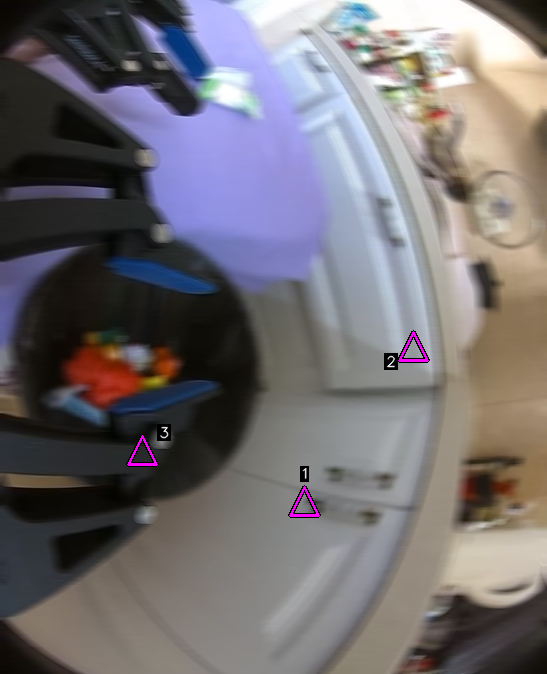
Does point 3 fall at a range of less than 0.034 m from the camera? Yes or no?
No.
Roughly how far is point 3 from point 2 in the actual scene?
Approximately 0.605 m.
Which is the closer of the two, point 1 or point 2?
Point 1.
